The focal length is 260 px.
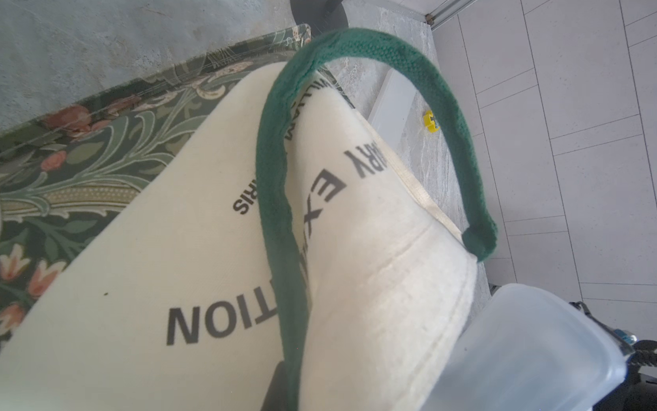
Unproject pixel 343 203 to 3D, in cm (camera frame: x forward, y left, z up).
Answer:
(7.8, -0.4, 0.0)

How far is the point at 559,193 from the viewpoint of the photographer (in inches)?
28.13

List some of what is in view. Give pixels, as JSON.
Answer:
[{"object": "green handle", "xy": [281, 216]}]

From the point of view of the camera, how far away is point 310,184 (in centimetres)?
8.6

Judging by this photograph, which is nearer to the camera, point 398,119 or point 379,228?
point 379,228

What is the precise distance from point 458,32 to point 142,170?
0.90 meters

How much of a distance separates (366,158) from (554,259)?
89.7 centimetres

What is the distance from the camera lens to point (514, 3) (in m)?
0.69

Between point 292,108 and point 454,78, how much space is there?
86.3 cm

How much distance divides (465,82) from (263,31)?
2.128 ft

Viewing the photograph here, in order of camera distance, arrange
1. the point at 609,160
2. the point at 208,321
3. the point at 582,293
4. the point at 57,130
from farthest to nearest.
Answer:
the point at 582,293 → the point at 609,160 → the point at 57,130 → the point at 208,321

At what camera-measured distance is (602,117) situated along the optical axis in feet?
2.08

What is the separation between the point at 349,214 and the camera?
7.6 cm

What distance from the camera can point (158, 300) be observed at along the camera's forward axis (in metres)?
0.11

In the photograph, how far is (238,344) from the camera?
0.10m

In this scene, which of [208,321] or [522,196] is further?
[522,196]

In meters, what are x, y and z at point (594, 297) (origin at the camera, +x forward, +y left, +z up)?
(0.711, -0.650, -0.213)

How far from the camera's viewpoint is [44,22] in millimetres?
209
